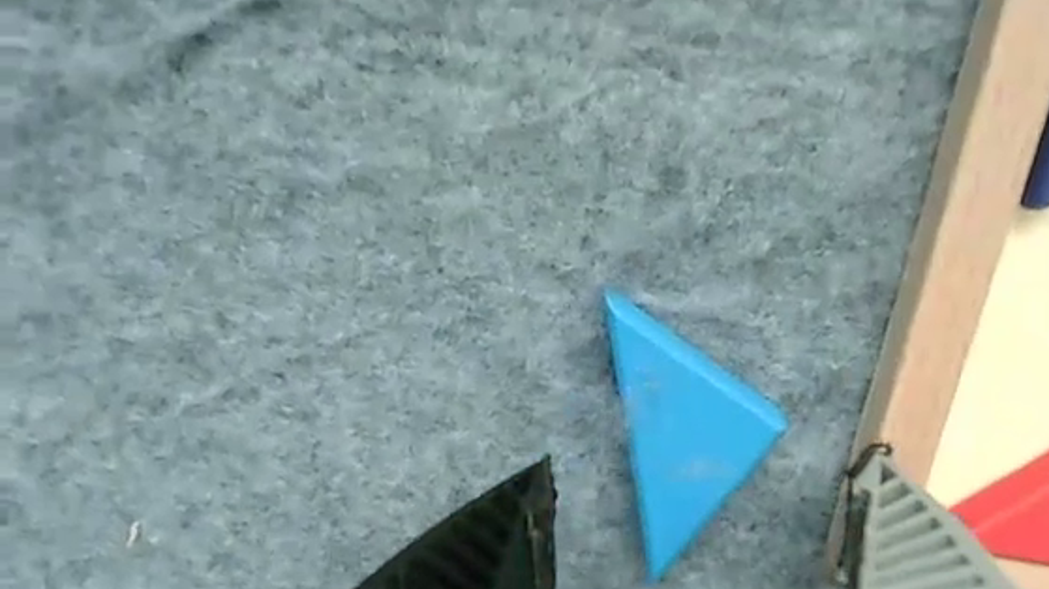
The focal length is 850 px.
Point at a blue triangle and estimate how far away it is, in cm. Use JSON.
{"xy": [687, 428], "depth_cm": 13.0}
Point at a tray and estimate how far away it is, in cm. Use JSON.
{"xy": [957, 231], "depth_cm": 12.0}
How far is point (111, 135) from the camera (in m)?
0.13
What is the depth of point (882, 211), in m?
0.13
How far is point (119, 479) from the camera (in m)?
0.14
